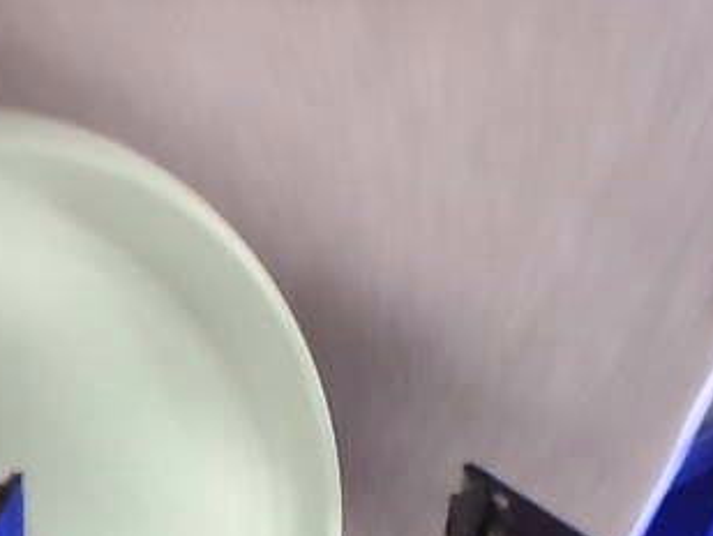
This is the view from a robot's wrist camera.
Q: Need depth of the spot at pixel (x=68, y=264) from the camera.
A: About 28.2 centimetres.
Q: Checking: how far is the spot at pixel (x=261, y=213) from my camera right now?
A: About 28.9 centimetres.
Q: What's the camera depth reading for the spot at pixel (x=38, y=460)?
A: About 27.2 centimetres.
